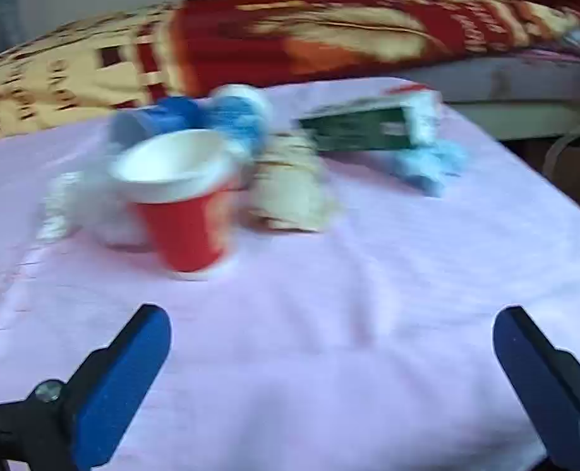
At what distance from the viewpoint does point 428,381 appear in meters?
0.17

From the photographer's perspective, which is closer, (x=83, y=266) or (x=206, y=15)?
(x=83, y=266)

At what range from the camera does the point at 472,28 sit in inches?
23.53

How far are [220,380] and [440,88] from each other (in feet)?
2.18

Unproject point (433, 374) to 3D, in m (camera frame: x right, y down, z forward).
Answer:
(0.069, 0.071, 0.175)

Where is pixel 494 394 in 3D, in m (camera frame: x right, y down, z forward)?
(0.097, 0.081, 0.159)

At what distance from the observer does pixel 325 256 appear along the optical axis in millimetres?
255

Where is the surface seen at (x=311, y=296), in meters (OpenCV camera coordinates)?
(0.012, 0.036, 0.228)

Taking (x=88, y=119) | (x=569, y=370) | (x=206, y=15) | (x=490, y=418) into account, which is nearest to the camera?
(x=569, y=370)

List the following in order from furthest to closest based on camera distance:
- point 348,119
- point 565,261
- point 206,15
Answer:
point 206,15, point 348,119, point 565,261

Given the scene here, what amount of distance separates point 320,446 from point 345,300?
90 millimetres

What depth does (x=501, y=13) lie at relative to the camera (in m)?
0.62

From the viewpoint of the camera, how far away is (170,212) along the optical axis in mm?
208

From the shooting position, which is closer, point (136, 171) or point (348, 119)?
point (136, 171)

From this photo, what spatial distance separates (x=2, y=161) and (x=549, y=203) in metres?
0.66

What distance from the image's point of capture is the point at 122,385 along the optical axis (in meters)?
0.09

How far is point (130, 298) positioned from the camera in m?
0.24

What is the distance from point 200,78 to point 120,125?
0.937 feet

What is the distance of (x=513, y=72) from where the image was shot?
0.65 metres

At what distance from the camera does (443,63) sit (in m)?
0.62

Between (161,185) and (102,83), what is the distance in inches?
18.14

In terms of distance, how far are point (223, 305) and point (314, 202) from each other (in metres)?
0.10

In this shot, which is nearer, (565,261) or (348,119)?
(565,261)
